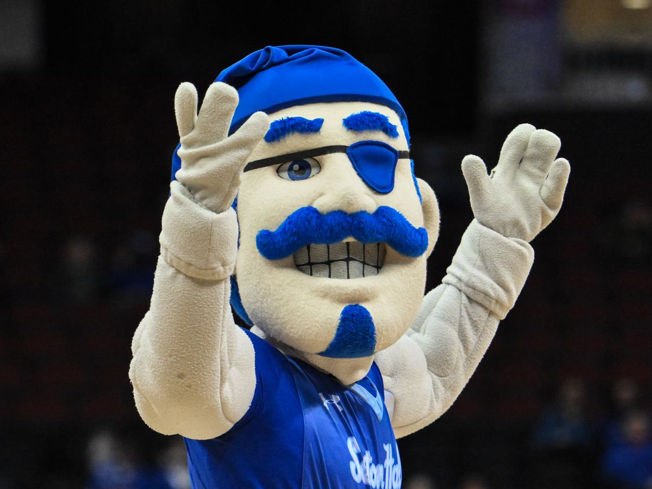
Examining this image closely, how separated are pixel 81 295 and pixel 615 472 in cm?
460

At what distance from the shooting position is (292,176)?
4.69m

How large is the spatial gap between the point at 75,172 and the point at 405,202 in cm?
1588

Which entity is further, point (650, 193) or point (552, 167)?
point (650, 193)

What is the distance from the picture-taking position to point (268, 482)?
4.52 m

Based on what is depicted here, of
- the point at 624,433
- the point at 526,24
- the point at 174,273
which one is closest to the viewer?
the point at 174,273

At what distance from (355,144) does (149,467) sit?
1084cm

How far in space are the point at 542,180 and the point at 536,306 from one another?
1295 centimetres

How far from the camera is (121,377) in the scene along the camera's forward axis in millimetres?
16789

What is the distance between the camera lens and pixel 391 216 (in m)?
4.63

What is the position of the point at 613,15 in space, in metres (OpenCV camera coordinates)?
(2.43, -1.93, 21.08)

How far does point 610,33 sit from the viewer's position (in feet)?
69.6

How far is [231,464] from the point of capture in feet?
14.9

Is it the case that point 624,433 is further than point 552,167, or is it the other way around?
point 624,433

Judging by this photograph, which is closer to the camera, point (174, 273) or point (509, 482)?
point (174, 273)

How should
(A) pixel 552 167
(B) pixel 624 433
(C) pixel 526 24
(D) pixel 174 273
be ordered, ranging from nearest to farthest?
(D) pixel 174 273, (A) pixel 552 167, (B) pixel 624 433, (C) pixel 526 24

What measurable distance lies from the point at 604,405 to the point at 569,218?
11.1ft

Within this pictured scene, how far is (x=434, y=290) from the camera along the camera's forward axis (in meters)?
5.70

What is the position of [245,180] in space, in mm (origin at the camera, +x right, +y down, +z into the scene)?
(-153, -121, 4750)

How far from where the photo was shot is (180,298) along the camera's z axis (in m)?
4.13

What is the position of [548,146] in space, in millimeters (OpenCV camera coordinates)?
(487, -214, 5471)

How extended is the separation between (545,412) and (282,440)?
39.0ft

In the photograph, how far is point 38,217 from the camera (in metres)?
19.4
